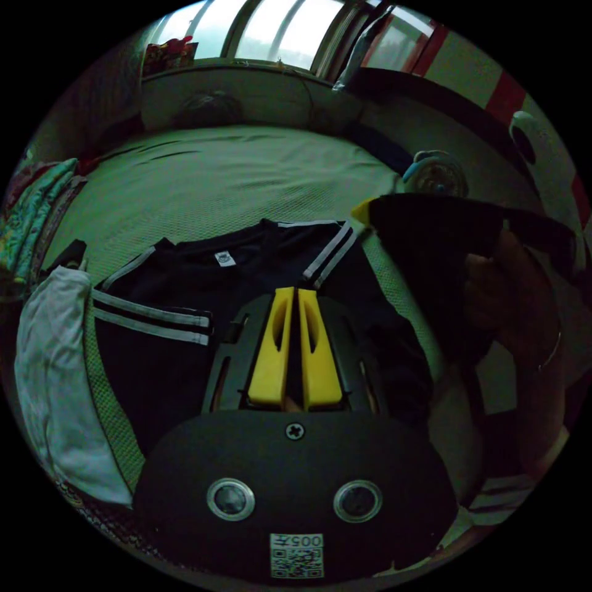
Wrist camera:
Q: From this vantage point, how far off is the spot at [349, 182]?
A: ~61.9 centimeters
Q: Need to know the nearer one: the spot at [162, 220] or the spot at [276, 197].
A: the spot at [162, 220]
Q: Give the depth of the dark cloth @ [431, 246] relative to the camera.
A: ~33.1 centimeters
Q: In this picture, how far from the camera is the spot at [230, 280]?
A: ~29.4 centimeters
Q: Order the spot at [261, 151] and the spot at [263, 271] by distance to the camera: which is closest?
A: the spot at [263, 271]
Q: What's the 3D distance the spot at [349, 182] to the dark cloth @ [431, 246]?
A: ~48.5 centimeters
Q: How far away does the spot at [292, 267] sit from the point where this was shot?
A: ~34.0 centimeters
